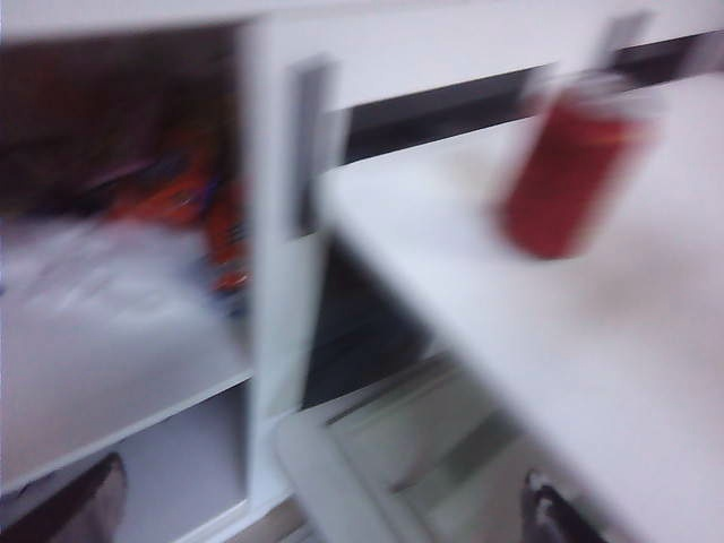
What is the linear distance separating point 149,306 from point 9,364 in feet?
0.474

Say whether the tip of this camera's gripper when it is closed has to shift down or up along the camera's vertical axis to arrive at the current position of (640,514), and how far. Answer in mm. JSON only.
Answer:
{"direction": "down", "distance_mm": 76}

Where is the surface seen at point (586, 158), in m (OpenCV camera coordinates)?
(0.123, -0.065, 0.295)

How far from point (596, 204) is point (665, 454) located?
14.6 cm

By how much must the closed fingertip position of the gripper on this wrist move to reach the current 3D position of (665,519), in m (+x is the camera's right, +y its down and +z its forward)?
(0.148, 0.078, 0.147)

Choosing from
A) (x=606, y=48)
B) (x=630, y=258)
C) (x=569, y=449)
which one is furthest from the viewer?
(x=606, y=48)

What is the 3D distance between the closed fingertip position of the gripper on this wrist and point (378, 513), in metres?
0.546

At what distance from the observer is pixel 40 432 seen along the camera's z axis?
0.489 metres

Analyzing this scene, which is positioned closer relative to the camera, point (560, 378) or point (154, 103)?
point (560, 378)

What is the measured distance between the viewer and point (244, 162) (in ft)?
1.247

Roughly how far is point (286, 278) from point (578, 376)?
0.865 ft

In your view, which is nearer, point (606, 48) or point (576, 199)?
point (576, 199)

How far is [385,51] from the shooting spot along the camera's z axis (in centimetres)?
36.5

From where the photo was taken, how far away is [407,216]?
36.7 centimetres

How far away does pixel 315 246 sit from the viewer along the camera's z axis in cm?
45.4

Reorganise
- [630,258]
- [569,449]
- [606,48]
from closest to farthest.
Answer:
1. [569,449]
2. [630,258]
3. [606,48]

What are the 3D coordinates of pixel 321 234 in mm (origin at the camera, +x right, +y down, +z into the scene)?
(-43, -33, 446)

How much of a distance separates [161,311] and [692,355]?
1.724ft

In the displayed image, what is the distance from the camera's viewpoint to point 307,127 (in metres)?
0.360

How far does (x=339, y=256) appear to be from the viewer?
493 millimetres

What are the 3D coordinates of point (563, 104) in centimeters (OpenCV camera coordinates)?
(11.0, -9.7, 29.6)

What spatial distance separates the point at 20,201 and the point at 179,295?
23.5 centimetres

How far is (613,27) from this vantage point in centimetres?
53.3

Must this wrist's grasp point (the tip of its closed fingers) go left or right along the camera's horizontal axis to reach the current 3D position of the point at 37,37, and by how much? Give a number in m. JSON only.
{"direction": "left", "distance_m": 0.144}

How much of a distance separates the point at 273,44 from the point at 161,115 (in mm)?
429

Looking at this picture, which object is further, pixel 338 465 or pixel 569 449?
pixel 338 465

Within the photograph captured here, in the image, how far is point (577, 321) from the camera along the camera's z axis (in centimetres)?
32.5
